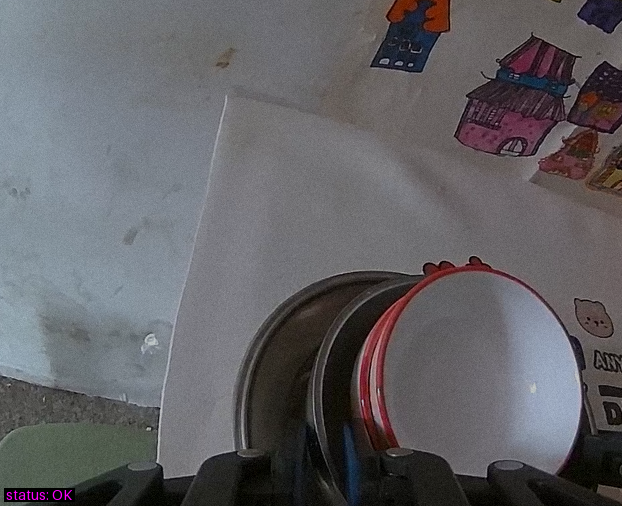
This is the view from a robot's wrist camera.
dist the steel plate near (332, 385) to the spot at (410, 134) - 27 centimetres
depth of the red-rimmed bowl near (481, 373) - 17 centimetres
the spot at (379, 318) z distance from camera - 17 centimetres
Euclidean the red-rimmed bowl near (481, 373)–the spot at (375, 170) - 20 centimetres
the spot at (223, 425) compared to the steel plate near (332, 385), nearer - the steel plate near (332, 385)
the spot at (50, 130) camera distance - 38 centimetres
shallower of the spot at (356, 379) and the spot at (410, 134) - the spot at (356, 379)
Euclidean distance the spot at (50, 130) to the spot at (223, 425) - 31 centimetres
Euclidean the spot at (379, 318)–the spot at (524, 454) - 7 centimetres
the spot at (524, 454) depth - 16 centimetres
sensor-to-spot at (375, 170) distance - 34 centimetres
